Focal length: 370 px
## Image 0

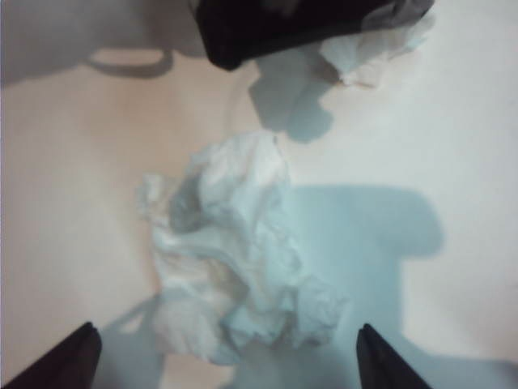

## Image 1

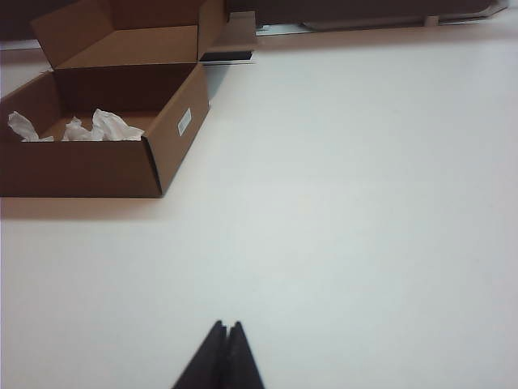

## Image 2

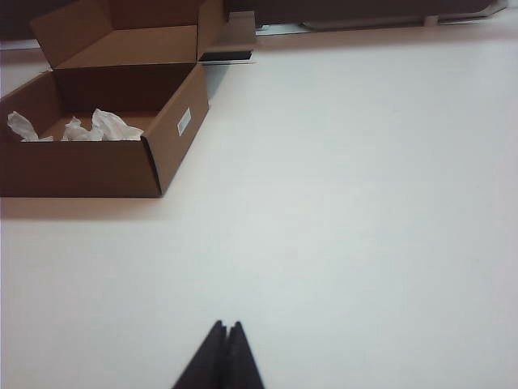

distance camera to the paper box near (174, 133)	36.0 centimetres
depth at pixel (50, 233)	31.1 centimetres
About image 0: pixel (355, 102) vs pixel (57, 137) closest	pixel (355, 102)
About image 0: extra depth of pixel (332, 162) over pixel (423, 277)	2.1 centimetres
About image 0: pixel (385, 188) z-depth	13.6 centimetres
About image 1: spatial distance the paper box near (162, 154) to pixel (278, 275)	15.6 centimetres
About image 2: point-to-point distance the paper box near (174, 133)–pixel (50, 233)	13.8 centimetres
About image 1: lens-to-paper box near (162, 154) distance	33.3 centimetres
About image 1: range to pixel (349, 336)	21.7 centimetres
